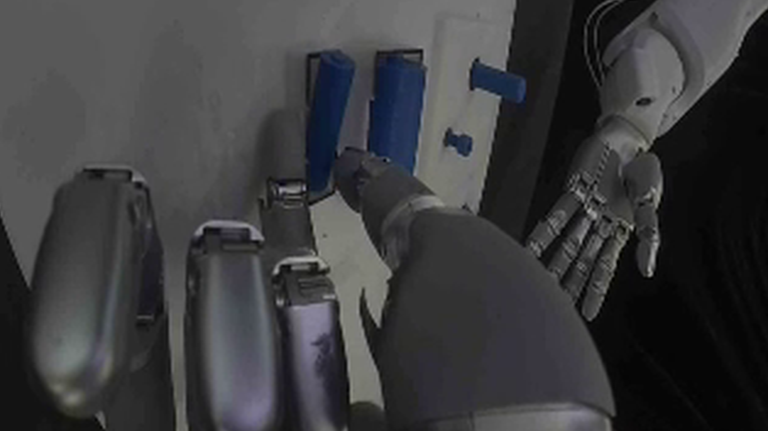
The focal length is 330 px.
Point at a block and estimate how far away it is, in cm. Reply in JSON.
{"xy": [397, 106], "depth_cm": 15.0}
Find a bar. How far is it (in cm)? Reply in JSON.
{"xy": [328, 89], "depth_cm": 12.7}
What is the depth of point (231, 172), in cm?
13.0
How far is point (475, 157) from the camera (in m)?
0.316
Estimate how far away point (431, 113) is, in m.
0.224
